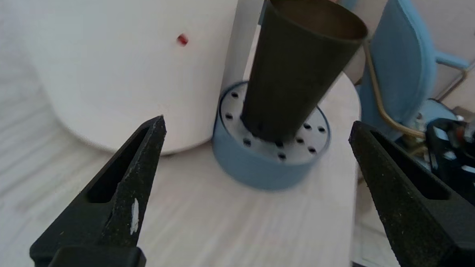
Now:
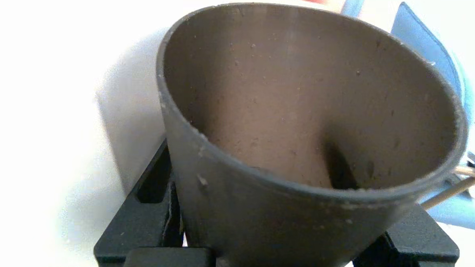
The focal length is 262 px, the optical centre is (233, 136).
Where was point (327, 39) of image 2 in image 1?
[299, 8]
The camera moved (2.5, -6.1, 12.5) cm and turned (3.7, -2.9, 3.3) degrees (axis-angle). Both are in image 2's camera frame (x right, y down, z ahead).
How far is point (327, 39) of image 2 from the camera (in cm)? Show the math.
Same point in image 1: (299, 8)
Lens distortion: small
Corrected for the turn = (299, 8) rotated by (-3.7, 2.9, -3.3) degrees = (304, 23)
Parallax in x = 304 − 327 = -23 px
Pixels from centre = 304 − 233 = 71 px
Depth = (focal length × move right − pixels from centre × move ahead) ÷ parallax = (262 × 2.5 − 71 × 12.5) ÷ (-23) = (655 − 887.5) ÷ (-23) = -232.5 ÷ (-23) = 10.1 cm
